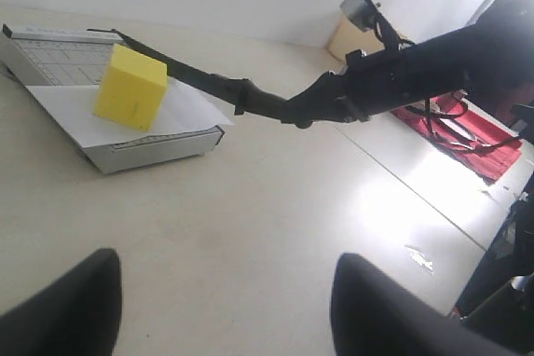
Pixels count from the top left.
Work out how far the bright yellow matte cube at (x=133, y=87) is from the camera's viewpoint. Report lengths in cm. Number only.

45.7

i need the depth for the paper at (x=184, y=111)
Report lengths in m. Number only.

0.568

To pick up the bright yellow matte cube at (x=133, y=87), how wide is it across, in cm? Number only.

6.1

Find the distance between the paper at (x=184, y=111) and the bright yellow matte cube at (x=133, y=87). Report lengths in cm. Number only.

11.8

